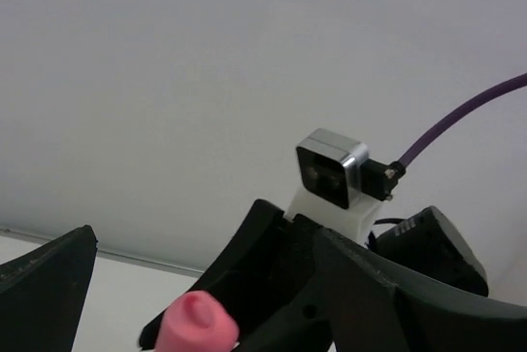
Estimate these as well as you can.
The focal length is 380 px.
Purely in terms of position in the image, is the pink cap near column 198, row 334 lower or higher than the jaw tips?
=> Lower.
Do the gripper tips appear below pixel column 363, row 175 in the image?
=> Yes.
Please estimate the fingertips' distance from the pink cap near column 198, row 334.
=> 6.3 centimetres.
